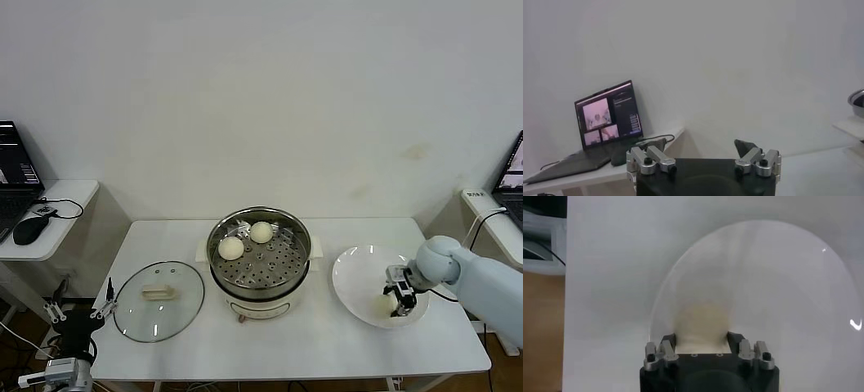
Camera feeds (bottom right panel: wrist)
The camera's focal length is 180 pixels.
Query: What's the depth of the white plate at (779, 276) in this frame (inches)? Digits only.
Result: 10.0
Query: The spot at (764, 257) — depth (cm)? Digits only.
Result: 24.6
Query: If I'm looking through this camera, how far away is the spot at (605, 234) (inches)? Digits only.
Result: 9.0
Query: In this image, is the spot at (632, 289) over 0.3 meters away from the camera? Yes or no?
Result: no
